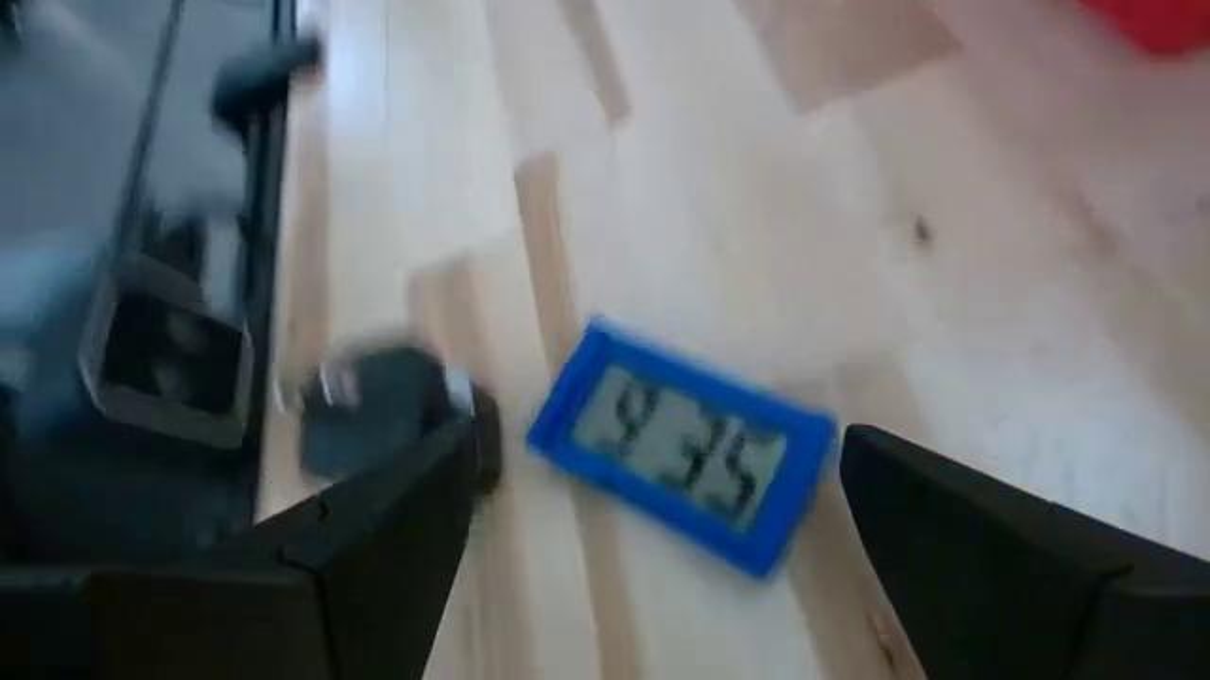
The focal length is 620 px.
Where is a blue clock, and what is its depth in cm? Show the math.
Location: (708, 452)
Opposite edges: (560, 376), (809, 505)
Span in pixels = √((809 - 560)² + (505 - 376)²) = 280 px
Physical span ≈ 6.2 cm
Depth = focal length × physical span / span in pixels = 620 × 6.2 / 280 = 13.7 cm
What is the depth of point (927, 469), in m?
0.09
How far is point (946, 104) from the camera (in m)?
0.16
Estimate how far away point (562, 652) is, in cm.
13.7
